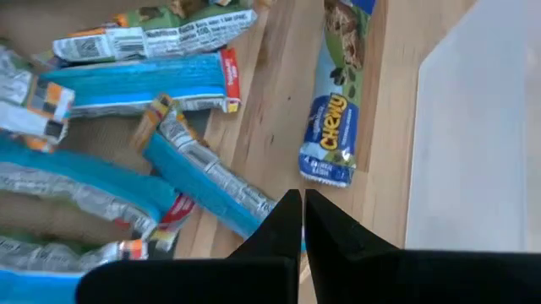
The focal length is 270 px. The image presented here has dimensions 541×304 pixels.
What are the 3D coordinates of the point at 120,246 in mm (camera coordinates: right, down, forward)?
(-77, 46, 135)

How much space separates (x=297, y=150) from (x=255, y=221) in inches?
2.32

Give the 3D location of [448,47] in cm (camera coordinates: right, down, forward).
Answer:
(11.2, -6.8, 17.6)

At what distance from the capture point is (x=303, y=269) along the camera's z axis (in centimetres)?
16.2

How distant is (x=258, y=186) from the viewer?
0.17 meters

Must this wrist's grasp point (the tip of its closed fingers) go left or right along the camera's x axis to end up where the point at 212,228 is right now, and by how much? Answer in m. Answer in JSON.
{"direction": "left", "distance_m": 0.047}

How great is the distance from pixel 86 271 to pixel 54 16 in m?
0.16

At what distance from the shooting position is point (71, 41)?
0.472ft

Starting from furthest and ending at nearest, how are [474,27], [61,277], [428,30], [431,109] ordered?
1. [428,30]
2. [431,109]
3. [474,27]
4. [61,277]

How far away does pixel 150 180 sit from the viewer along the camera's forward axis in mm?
143

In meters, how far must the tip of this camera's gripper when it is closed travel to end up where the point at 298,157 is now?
0.06

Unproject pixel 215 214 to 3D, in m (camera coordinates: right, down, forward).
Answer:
(-0.031, 0.032, 0.144)

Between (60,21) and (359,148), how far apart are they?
0.702ft

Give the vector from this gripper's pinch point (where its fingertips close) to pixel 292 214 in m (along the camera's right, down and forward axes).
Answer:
(-0.005, 0.000, -0.029)

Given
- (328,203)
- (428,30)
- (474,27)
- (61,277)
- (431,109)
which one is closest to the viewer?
(328,203)

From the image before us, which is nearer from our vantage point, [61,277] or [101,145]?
[61,277]

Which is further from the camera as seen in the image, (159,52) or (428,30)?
(428,30)

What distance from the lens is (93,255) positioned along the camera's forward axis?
0.430 feet

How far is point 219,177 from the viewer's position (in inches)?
5.61

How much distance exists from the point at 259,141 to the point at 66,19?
15.0cm

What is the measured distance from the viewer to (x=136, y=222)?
0.436ft

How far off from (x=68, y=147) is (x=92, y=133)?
0.050ft

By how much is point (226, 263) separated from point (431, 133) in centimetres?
17.4

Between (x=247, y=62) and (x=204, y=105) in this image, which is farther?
(x=247, y=62)

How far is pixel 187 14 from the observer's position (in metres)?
0.16

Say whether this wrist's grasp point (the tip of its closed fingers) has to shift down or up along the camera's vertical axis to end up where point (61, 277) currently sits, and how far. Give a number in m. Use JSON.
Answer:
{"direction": "down", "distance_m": 0.039}

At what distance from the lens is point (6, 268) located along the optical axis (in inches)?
4.85
